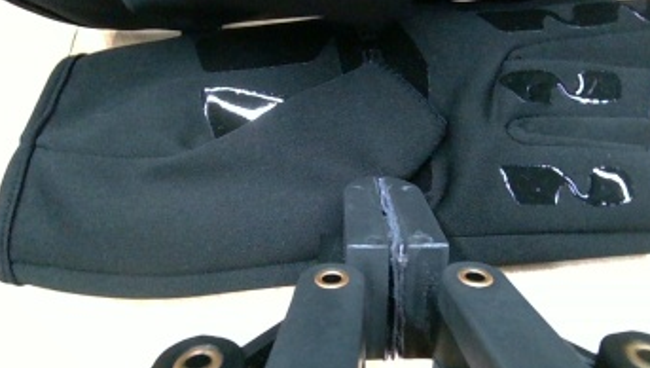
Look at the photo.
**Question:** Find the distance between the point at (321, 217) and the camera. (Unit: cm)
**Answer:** Roughly 12.3 cm.

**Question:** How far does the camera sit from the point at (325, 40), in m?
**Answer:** It's about 0.169 m away.

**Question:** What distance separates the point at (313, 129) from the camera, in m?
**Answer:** 0.142 m, roughly.

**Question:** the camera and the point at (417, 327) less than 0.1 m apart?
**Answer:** Yes

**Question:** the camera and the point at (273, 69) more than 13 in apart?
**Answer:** No

